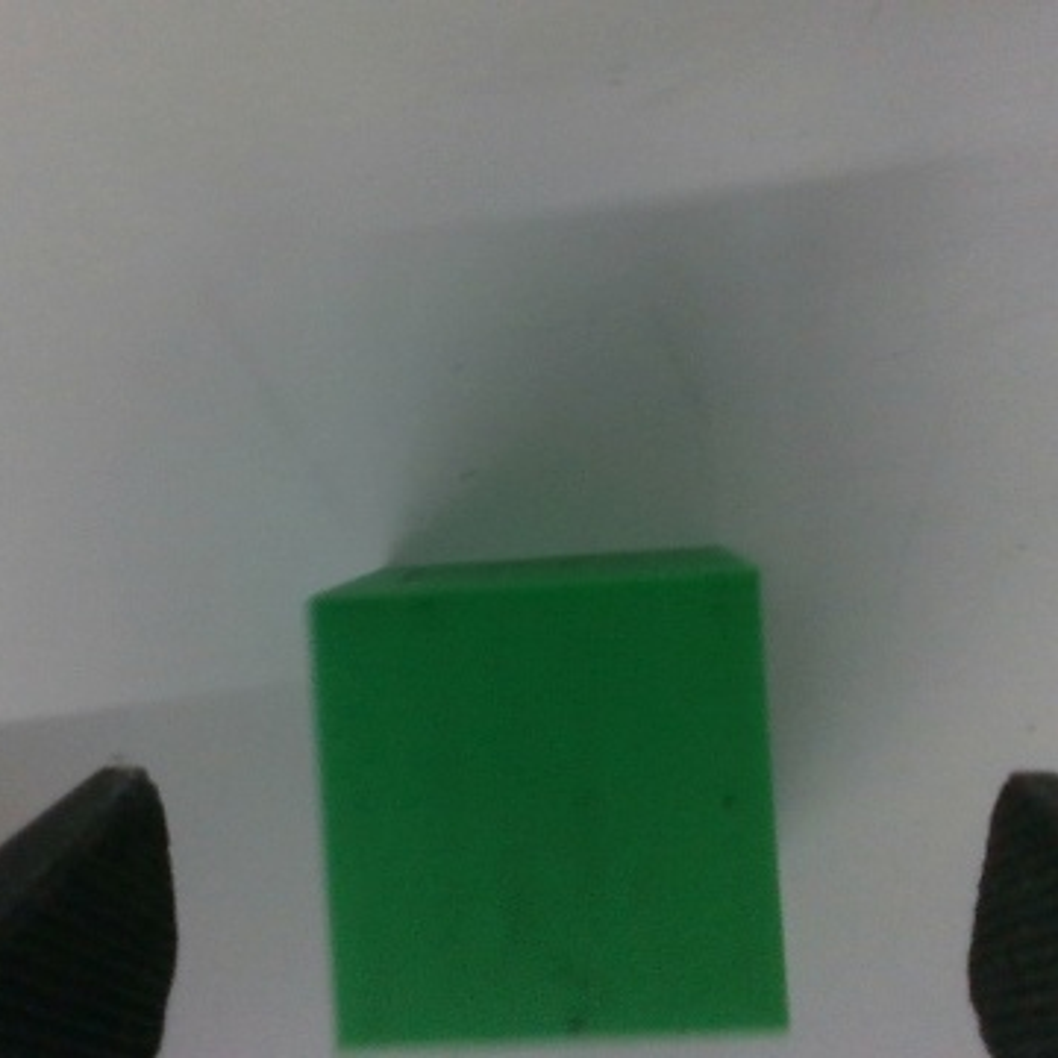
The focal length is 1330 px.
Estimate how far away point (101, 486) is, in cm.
19.4
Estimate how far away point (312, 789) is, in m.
0.195
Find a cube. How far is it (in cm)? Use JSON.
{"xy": [545, 792], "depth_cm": 14.3}
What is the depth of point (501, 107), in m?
0.188
